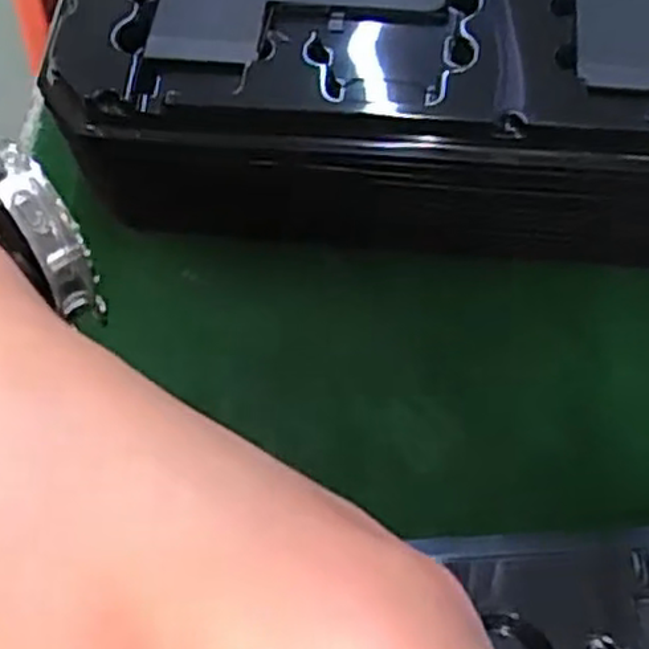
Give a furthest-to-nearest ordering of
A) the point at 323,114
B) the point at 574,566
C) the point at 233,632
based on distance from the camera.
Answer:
the point at 323,114 > the point at 574,566 > the point at 233,632

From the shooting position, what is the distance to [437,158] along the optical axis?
0.895ft

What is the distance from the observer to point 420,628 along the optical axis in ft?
0.390

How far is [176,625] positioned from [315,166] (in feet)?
0.609

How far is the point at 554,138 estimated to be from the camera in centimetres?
26.0

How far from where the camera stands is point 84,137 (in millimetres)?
277

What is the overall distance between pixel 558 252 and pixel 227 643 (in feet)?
0.740

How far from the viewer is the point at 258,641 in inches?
4.64

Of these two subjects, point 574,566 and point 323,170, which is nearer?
point 574,566

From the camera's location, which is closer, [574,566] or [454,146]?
[574,566]

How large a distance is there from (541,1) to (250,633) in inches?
8.83

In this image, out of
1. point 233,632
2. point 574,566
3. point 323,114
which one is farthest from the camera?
point 323,114

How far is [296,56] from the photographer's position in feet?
0.880

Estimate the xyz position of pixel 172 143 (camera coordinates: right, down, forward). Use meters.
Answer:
(-0.047, -0.057, 0.274)

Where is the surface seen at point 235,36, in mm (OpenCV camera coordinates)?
(-29, -93, 281)

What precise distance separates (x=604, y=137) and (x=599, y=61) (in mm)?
27

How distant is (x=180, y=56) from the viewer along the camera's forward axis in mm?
280

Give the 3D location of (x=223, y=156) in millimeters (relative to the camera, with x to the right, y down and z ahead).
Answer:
(-32, -53, 278)

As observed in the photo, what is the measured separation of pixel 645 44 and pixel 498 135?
0.193ft

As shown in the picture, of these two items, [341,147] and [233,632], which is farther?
[341,147]

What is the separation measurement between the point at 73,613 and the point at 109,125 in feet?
0.617

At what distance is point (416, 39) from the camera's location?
286mm

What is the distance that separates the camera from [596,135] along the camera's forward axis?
0.258m
